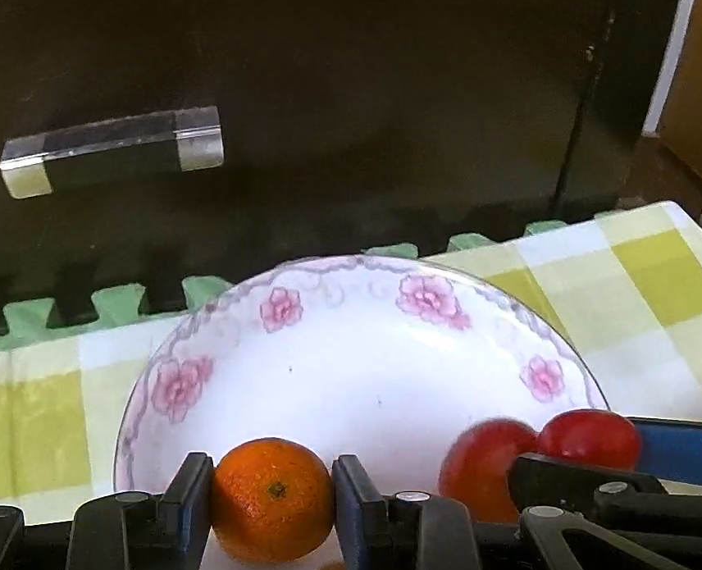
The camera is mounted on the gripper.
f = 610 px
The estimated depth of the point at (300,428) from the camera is 23.6 cm.
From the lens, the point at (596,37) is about 26.4 cm away.
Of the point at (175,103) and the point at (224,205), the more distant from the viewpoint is the point at (224,205).
